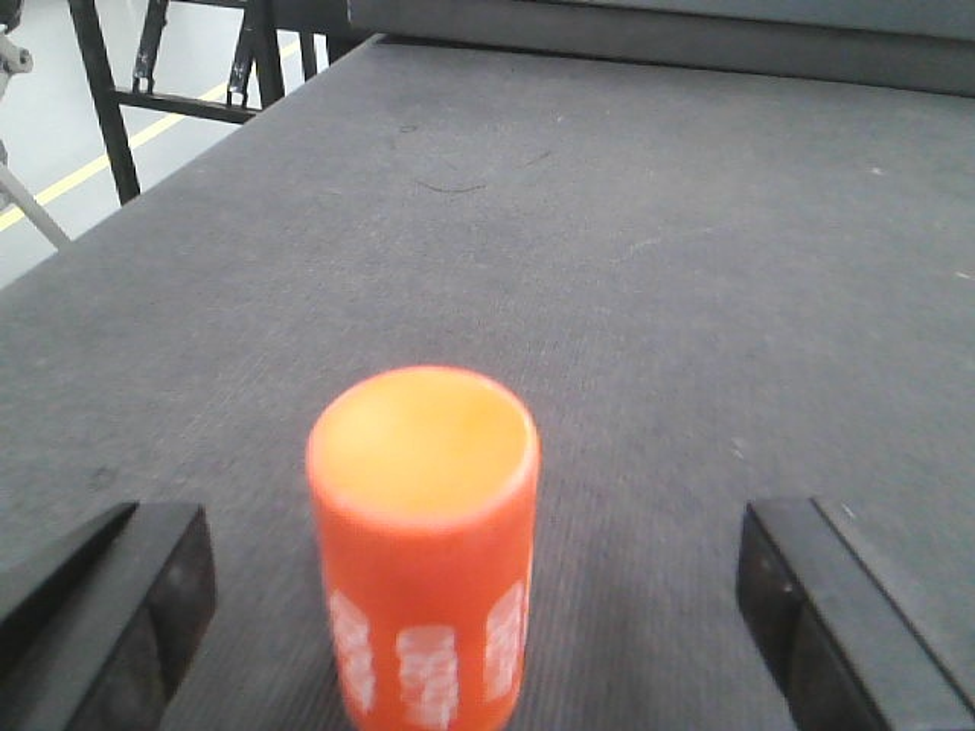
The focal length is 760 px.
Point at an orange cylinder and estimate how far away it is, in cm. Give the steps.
Pixel: (424, 456)
Edges: (322, 548), (530, 548)
Span in the image = 530 - 322 = 208 px
True span ≈ 3.8 cm
Distance from the camera = focal length × true span / span in the image = 760 × 3.8 / 208 = 13.9 cm
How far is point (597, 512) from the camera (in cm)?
22.6
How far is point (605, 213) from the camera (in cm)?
37.9
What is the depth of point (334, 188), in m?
0.387
